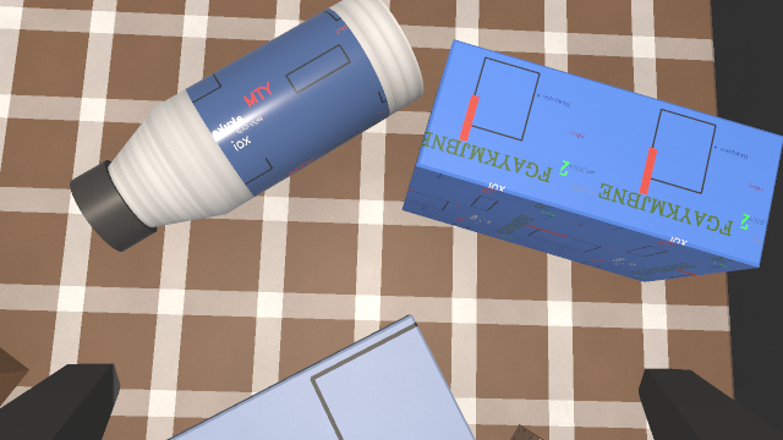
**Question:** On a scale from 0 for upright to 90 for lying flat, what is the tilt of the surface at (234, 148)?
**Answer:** Around 61°

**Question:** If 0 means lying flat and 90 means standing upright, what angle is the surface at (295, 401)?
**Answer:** Around 0°

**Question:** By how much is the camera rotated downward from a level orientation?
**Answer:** Around 81°

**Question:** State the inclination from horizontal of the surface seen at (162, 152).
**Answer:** Around 21°

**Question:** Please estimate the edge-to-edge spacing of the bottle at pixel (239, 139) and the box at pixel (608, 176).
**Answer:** Around 0.2 inches

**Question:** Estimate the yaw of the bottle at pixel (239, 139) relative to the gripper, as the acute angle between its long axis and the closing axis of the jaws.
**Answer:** Around 33°

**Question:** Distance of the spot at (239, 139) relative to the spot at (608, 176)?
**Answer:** Around 4.5 inches

